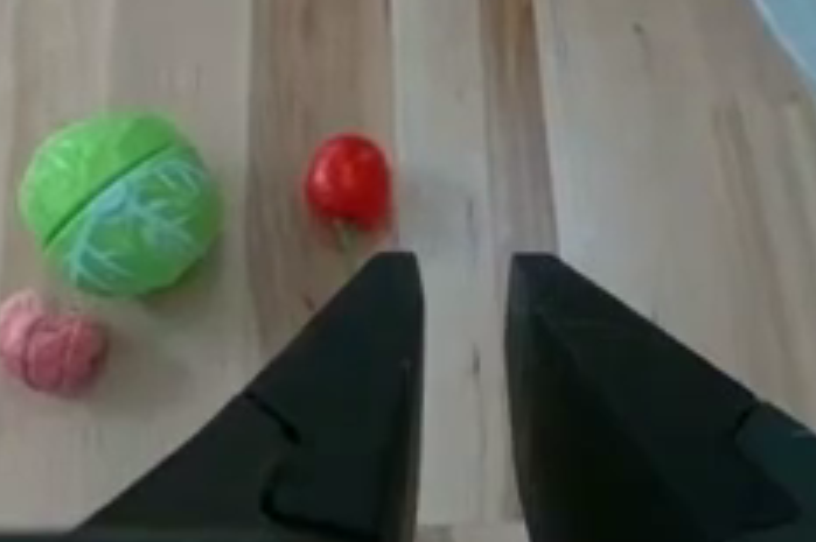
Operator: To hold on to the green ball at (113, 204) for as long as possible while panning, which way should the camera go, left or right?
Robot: left
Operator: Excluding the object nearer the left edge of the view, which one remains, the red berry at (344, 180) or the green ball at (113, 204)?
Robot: the red berry
